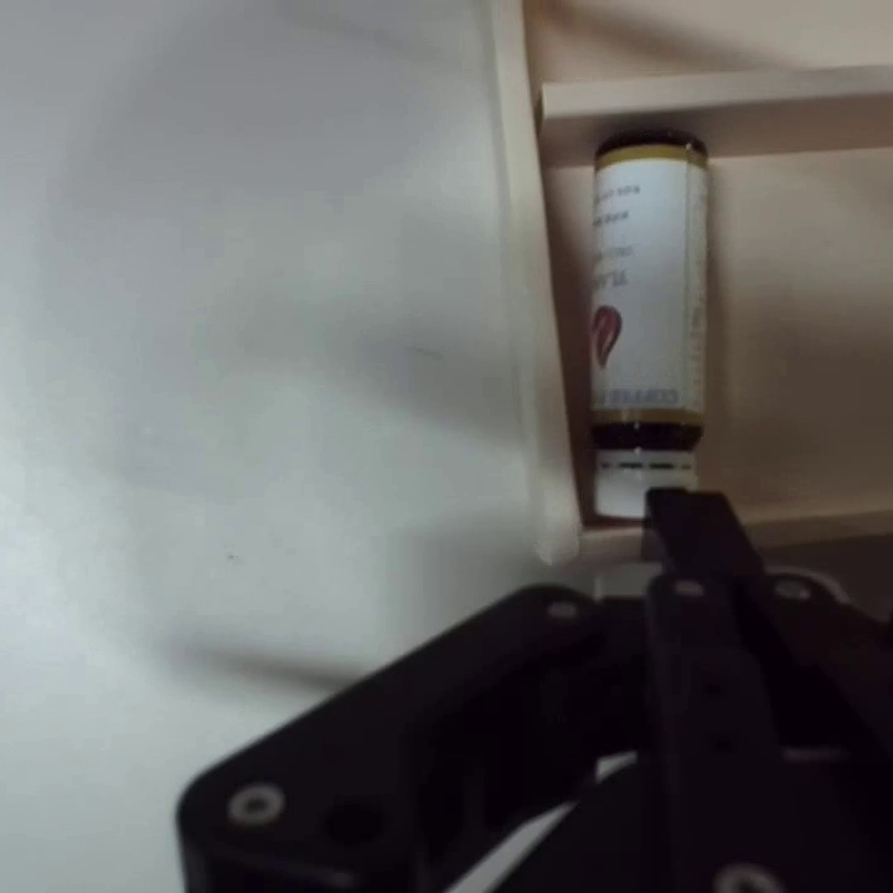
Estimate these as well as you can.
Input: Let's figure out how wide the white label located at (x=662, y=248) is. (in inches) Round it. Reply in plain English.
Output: The width of the white label located at (x=662, y=248) is 1 inch.
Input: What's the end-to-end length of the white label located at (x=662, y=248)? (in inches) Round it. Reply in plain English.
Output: In the real world, the longest dimension of the white label located at (x=662, y=248) is about 2 inches.
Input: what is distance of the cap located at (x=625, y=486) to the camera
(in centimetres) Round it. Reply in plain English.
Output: From the viewpoint of this photo, the cap located at (x=625, y=486) is 19 centimetres away.
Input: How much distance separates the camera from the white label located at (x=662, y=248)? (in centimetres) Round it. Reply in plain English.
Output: The camera sees the white label located at (x=662, y=248) at a depth of 19 centimetres.
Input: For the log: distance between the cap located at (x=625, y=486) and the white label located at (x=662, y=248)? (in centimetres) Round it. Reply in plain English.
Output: The vector from the cap located at (x=625, y=486) to the white label located at (x=662, y=248) has a length of 5 centimetres.
